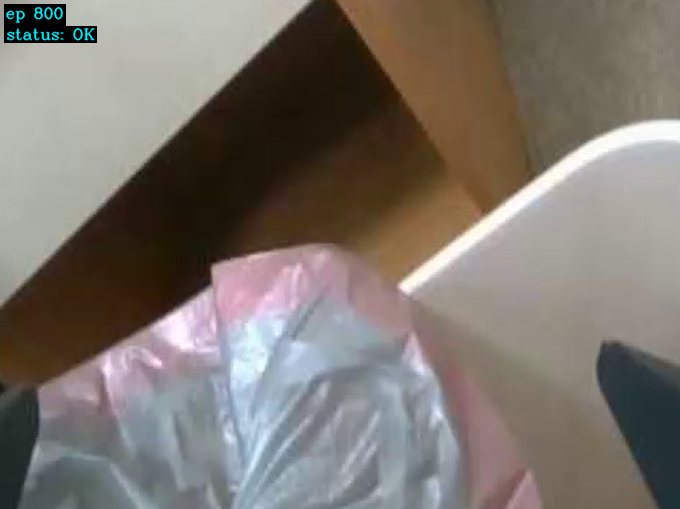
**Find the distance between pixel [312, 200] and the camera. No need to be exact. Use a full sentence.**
Along the camera's viewing axis, pixel [312, 200] is 68 centimeters out.

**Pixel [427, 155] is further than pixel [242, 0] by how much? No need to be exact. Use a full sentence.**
Behind pixel [242, 0], at a greater camera distance, sits pixel [427, 155], by 22 centimeters.

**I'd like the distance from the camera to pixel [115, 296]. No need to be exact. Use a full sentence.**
The camera sees pixel [115, 296] at a depth of 69 centimeters.

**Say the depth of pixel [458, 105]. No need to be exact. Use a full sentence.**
Along the camera's viewing axis, pixel [458, 105] is 49 centimeters out.

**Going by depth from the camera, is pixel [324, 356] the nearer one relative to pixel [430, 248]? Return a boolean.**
true

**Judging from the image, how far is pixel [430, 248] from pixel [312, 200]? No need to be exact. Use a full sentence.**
The direct distance between pixel [430, 248] and pixel [312, 200] works out to 16 centimeters.

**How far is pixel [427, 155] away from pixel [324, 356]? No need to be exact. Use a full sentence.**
From pixel [427, 155] to pixel [324, 356] it is 38 centimeters.

